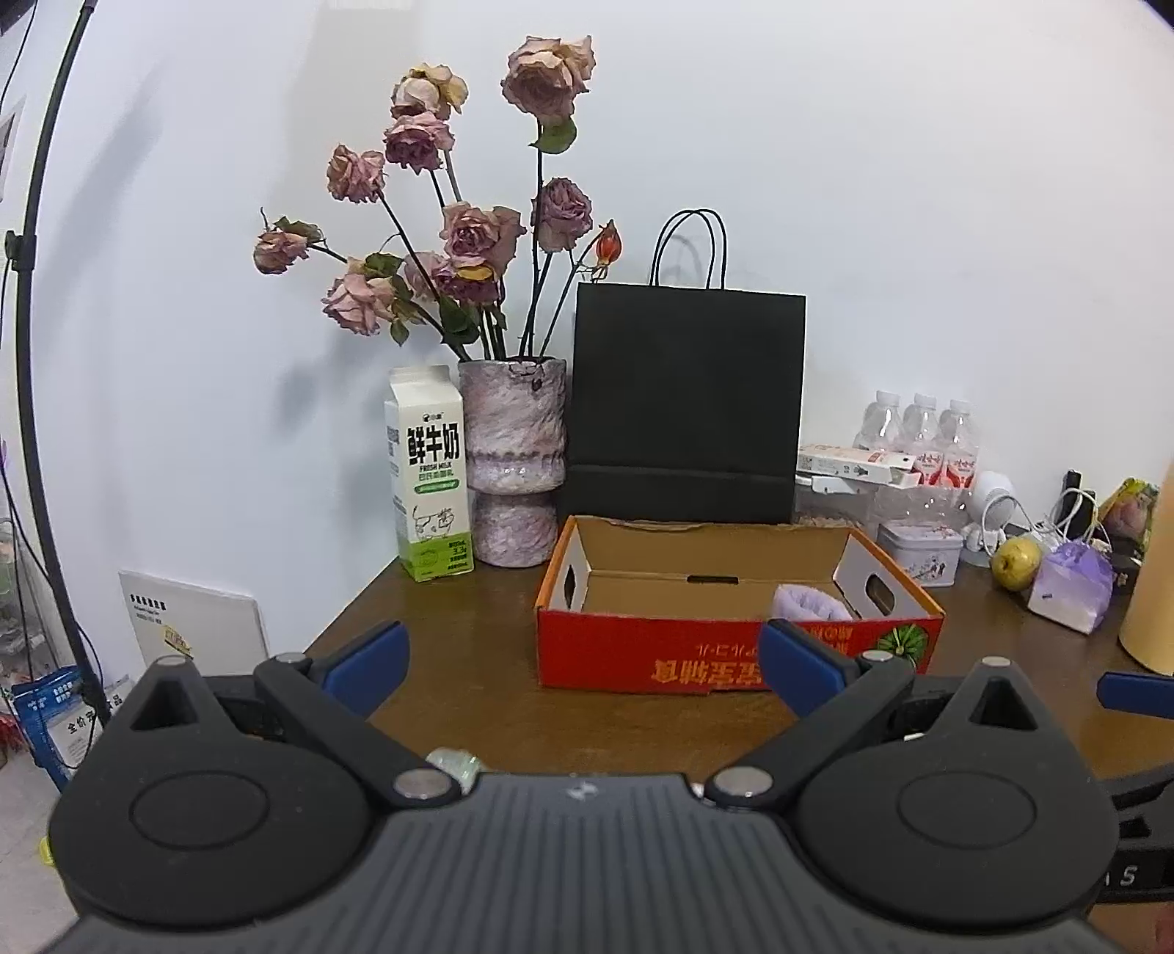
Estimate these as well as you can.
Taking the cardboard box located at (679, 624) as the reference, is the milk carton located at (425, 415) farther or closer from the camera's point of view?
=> farther
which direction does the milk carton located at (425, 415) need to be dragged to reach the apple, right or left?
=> right
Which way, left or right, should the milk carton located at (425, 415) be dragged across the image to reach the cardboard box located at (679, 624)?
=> right
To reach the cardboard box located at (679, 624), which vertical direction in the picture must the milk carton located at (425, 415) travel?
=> down
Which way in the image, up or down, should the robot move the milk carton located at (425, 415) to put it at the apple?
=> down
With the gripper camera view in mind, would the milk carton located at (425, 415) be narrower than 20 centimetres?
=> yes
